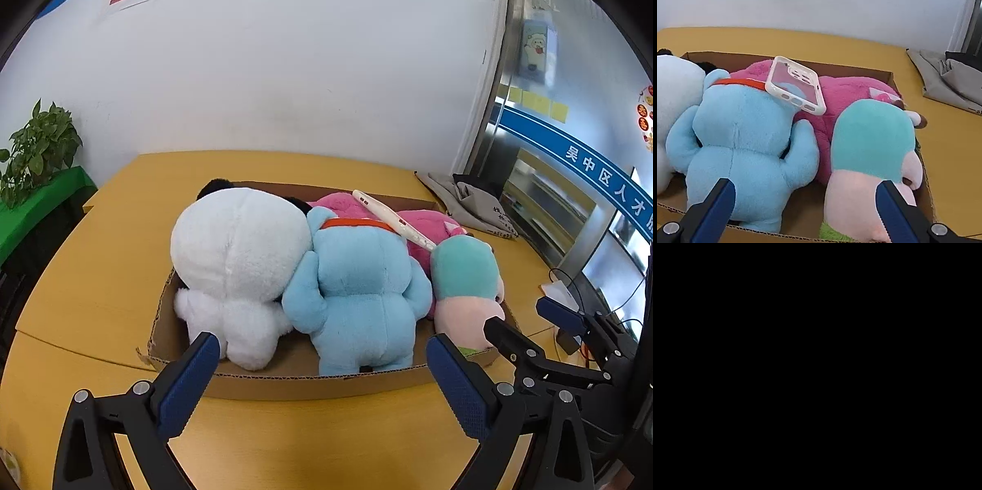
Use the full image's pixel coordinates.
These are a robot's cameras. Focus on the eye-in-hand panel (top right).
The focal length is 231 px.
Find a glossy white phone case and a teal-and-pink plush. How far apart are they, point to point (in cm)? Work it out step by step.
Glossy white phone case: pixel (795, 84), depth ≈ 29.2 cm
Teal-and-pink plush: pixel (872, 156), depth ≈ 22.5 cm
Difference in the image plane ≈ 11.5 cm
Depth difference = 29.2 − 22.5 = 6.7 cm
Total distance = √(difference in the image plane² + depth difference²) = √(11.5² + 6.7²) = 13.3 cm
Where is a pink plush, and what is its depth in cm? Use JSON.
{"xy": [856, 92], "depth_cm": 32.0}
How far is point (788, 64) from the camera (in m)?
0.35
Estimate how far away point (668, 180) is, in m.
0.27
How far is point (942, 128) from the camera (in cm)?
46.4
